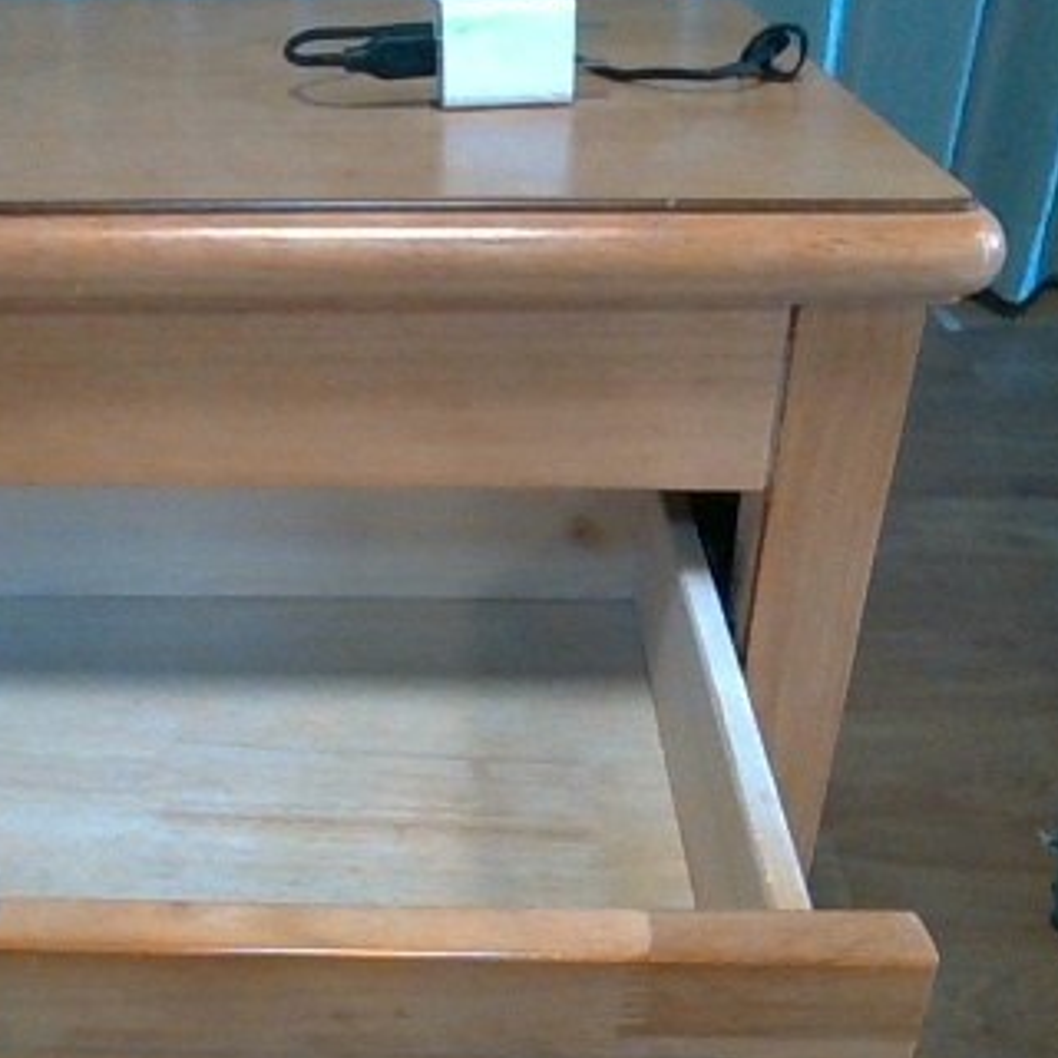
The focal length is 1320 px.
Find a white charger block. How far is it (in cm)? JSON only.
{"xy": [507, 41], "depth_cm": 44.5}
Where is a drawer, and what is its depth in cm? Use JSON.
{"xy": [418, 983], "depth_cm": 26.0}
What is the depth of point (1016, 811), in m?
0.879
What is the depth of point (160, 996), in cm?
26.6
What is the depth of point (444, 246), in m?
0.354
